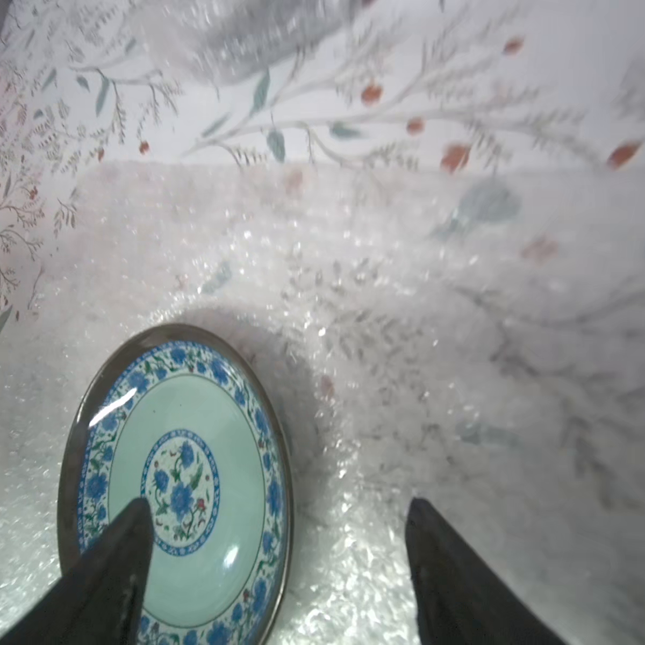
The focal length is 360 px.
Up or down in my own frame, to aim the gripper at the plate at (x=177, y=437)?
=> down
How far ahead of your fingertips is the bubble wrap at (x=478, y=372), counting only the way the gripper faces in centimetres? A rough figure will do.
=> 5
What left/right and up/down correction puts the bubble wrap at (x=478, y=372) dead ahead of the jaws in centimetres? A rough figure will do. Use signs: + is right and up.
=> +7, +1
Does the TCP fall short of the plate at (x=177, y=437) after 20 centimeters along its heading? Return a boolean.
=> False
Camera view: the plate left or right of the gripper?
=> left
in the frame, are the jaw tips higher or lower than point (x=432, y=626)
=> Higher
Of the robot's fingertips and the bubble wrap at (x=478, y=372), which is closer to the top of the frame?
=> The bubble wrap at (x=478, y=372)
